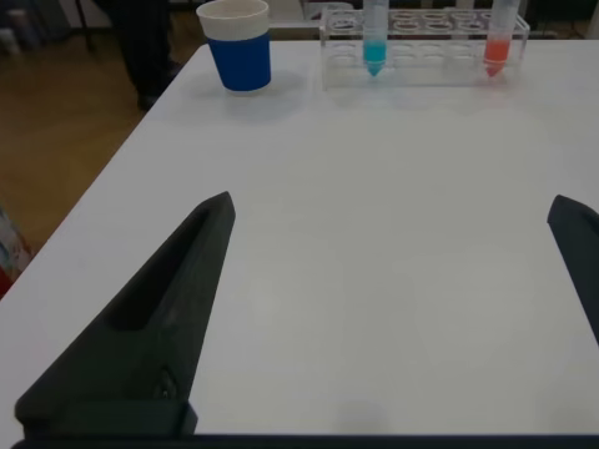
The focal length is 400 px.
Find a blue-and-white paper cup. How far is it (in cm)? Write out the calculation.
Position in the image: (235, 19)
Edge pixels: (209, 47), (268, 45)
Size in pixels = √((268 - 209)² + (47 - 45)²) = 59 px
Real size ≈ 6.4 cm
Distance from the camera = focal length · real size / size in pixels = 400 · 6.4 / 59 = 43.4 cm
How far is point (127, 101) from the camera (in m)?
2.003
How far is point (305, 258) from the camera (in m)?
0.294
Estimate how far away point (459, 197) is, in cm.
34.5
